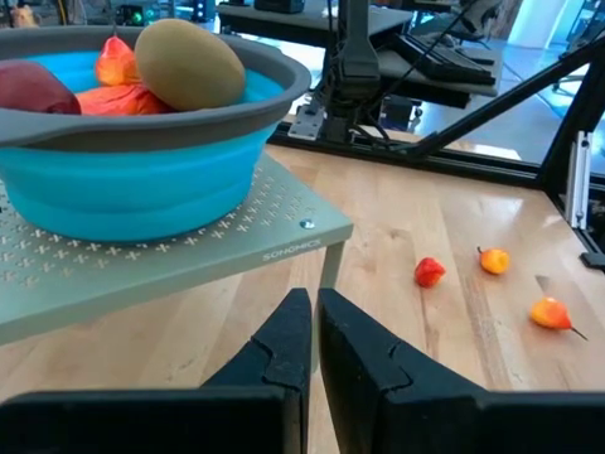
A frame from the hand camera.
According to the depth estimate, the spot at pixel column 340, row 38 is 26.0in from the camera.
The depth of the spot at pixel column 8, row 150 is 5.6in.
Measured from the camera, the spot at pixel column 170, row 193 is 7.0in away.
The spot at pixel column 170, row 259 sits 8.0in from the camera.
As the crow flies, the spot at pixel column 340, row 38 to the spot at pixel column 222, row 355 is 21.0in.
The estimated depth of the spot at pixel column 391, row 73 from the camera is 40.5in.
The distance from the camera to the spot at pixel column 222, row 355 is 13.5in.
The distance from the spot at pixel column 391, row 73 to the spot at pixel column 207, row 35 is 34.3in.
